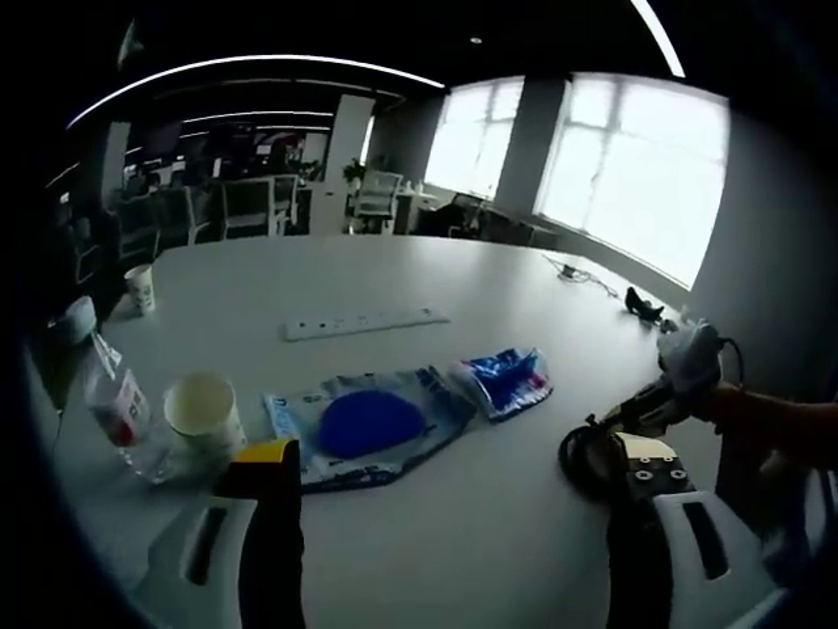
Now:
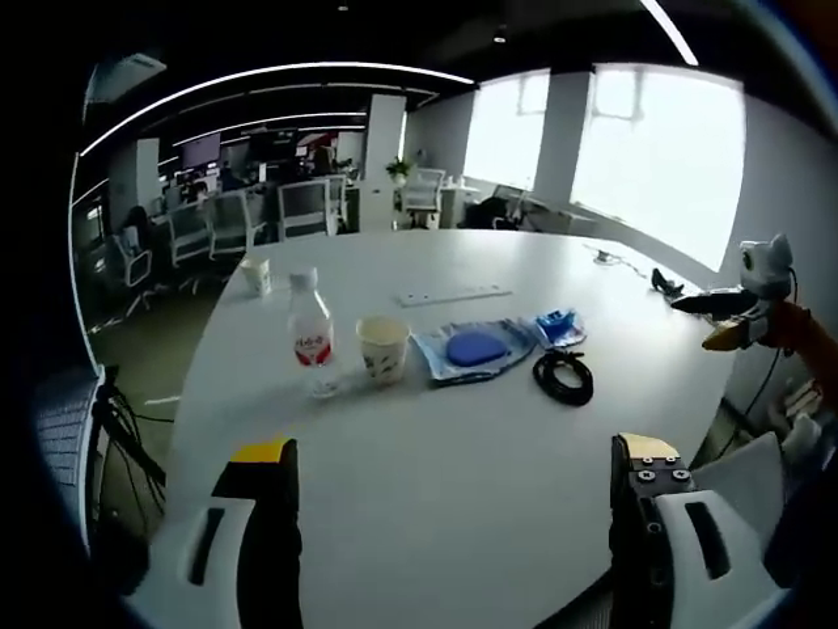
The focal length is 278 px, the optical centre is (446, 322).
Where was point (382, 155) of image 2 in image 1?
[343, 157]
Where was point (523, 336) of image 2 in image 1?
[452, 398]
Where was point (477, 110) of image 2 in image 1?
[445, 116]
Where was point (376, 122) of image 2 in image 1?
[341, 123]
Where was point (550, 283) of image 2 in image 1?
[501, 306]
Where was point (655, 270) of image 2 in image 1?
[629, 289]
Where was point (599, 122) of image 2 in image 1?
[571, 132]
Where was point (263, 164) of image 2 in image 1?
[219, 159]
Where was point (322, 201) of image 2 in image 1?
[266, 201]
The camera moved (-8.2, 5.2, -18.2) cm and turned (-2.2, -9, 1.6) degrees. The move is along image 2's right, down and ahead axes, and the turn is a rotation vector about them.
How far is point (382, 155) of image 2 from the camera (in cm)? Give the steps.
Same point in image 1: (343, 157)
Lens distortion: too large to triangulate
Depth by eye ~ 478.5 cm
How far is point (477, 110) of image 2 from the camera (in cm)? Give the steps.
Same point in image 1: (445, 116)
Lens distortion: too large to triangulate
Depth by eye ~ 356.7 cm
